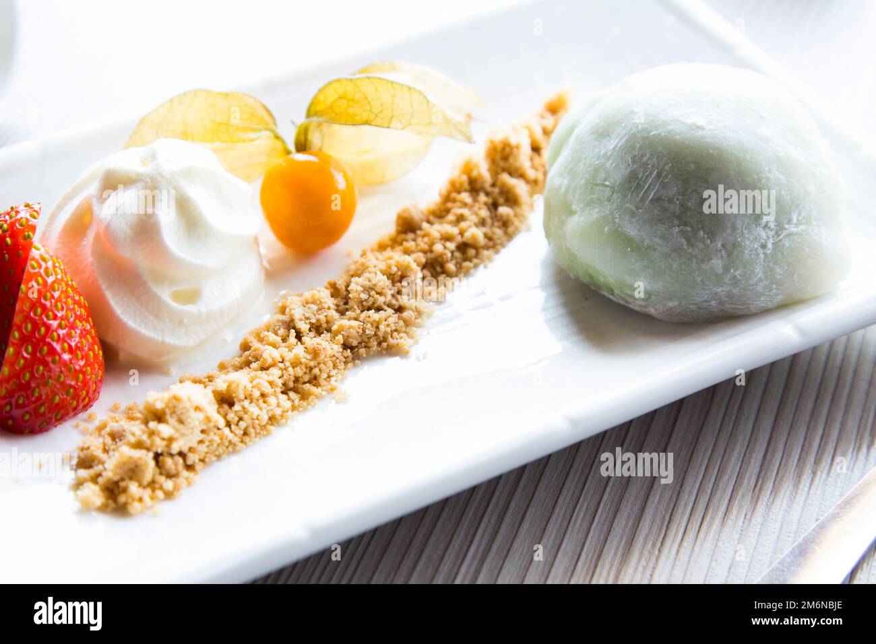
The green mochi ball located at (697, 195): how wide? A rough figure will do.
Roughly 5 centimetres.

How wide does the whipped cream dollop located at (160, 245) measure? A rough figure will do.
3 centimetres wide.

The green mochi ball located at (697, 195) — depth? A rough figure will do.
About 22 centimetres from the camera.

